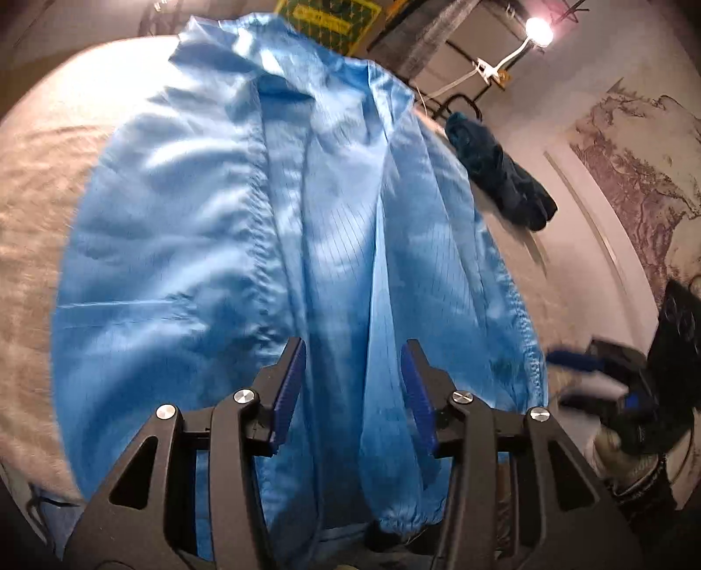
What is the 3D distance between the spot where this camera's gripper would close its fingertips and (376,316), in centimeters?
3.3

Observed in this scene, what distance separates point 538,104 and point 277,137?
1.662 m

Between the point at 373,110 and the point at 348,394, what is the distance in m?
0.417

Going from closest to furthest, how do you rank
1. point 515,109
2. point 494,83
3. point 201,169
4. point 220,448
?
point 220,448 < point 201,169 < point 494,83 < point 515,109

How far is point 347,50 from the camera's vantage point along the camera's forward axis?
2.457 feet

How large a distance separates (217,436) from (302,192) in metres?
0.177

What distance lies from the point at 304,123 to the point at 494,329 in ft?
0.965

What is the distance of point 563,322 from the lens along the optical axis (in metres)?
0.458

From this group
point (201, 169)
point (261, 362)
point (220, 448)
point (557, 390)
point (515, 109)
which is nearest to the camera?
point (220, 448)

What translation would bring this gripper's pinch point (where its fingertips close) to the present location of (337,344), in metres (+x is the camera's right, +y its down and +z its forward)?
(-0.007, 0.003, 0.020)

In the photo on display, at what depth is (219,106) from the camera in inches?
8.18

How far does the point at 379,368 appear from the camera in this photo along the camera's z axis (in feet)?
0.471

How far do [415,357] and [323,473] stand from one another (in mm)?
80

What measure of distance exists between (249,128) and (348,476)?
27.3cm

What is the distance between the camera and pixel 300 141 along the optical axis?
0.229 metres

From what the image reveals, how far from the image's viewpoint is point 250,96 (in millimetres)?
212

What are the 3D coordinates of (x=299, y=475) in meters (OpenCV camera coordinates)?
(-0.025, 0.094, 0.102)

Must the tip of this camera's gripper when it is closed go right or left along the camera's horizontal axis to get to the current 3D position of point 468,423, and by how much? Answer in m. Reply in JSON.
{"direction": "right", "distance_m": 0.036}

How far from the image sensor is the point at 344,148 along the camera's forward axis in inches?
10.62

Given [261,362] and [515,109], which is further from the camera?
[515,109]

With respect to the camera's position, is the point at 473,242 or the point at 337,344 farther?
the point at 473,242

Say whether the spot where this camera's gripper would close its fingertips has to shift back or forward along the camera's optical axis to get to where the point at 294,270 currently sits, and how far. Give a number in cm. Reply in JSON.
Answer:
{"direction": "forward", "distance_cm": 2.6}

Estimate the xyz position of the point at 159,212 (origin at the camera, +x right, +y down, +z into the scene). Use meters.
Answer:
(-0.124, -0.043, 0.141)

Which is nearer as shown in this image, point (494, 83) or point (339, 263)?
point (339, 263)

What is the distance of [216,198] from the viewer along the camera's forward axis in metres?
0.162

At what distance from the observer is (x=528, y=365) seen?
0.811 feet

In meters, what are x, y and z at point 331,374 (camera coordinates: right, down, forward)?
(-0.010, 0.053, 0.141)
